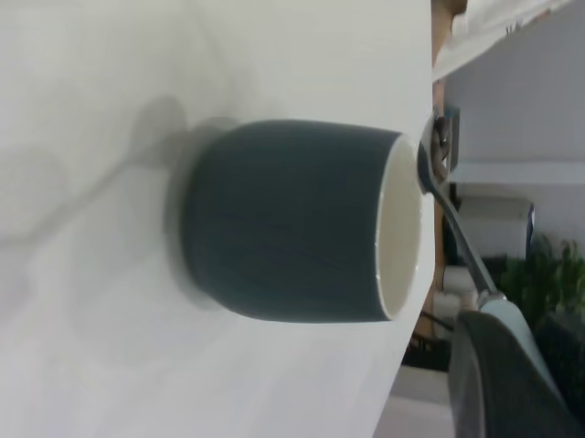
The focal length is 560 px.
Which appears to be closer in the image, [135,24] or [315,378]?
[135,24]

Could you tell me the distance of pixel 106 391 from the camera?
217 millimetres

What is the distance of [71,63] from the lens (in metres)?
0.192

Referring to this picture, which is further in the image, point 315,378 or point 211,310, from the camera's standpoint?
point 315,378

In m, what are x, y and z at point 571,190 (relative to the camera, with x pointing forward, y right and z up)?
(3.290, 1.588, 0.207)

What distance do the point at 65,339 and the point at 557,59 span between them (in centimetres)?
340.1

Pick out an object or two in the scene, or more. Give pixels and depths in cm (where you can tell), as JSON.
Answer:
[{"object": "grey cup", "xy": [292, 233], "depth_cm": 22.3}, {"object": "spoon bowl", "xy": [425, 165]}]

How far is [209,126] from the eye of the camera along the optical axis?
0.267m

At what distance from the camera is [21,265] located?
0.587 ft

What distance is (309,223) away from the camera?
0.219 meters

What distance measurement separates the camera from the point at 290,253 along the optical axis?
0.741 ft

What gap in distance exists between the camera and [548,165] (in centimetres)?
330.0

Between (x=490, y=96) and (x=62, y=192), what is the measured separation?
343.1 centimetres

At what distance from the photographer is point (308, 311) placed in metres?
0.228

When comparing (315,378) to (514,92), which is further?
(514,92)

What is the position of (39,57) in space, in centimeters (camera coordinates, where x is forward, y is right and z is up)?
(18.1, -8.3, 5.4)

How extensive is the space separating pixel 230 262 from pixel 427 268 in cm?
54.8

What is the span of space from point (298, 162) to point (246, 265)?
5.0 centimetres
